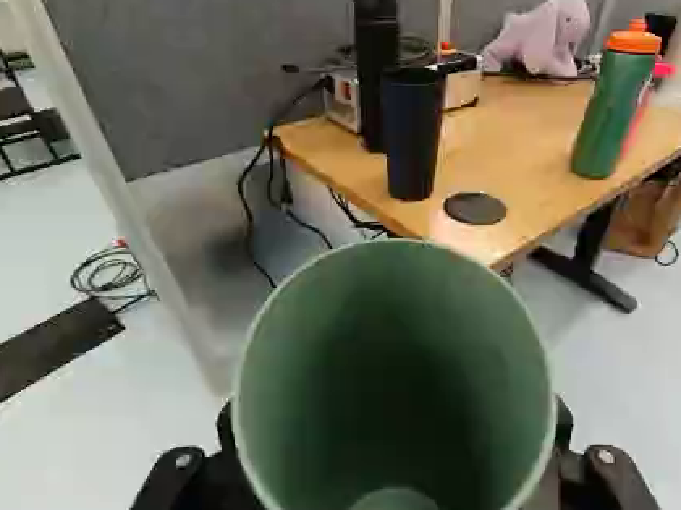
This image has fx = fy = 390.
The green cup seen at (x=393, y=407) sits 18.5 centimetres from the camera.
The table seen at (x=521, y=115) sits 86.3 centimetres from the camera.
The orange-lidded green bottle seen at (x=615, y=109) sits 55.8 centimetres from the camera.
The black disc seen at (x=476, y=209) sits 55.5 centimetres from the camera.
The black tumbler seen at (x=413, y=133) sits 50.6 centimetres from the camera.
